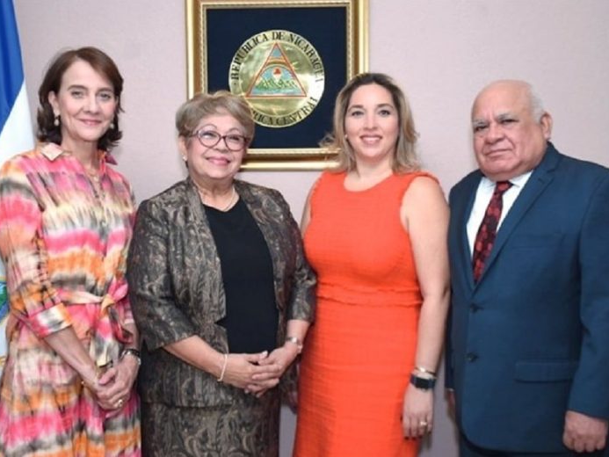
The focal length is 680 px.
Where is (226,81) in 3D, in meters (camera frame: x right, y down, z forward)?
(-0.32, -0.59, 2.73)

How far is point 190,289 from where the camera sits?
1.98 metres

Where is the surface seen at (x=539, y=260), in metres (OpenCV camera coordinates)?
(0.64, 0.09, 1.85)

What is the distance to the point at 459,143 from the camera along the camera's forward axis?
8.94 feet

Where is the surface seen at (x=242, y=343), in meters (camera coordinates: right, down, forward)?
(-0.19, 0.35, 2.04)

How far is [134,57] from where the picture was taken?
275cm

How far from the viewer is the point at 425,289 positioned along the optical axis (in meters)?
2.11

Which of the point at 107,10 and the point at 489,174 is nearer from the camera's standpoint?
the point at 489,174

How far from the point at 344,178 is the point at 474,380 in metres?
0.80

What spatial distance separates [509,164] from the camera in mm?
1943

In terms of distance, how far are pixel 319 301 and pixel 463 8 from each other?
1341 mm

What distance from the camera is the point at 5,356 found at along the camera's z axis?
2.32 m

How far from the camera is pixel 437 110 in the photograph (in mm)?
2715

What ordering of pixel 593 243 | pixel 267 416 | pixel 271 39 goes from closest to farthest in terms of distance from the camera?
pixel 593 243 < pixel 267 416 < pixel 271 39

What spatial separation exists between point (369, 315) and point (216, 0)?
56.0 inches

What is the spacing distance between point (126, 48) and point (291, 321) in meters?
1.37

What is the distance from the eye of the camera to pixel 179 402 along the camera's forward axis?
1.99m

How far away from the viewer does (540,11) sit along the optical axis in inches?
105

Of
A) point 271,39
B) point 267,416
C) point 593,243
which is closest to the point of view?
point 593,243

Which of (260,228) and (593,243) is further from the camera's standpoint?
(260,228)

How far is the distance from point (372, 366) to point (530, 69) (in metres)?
1.38

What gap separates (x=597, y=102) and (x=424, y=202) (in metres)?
1.04

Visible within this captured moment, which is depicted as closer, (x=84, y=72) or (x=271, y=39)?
(x=84, y=72)
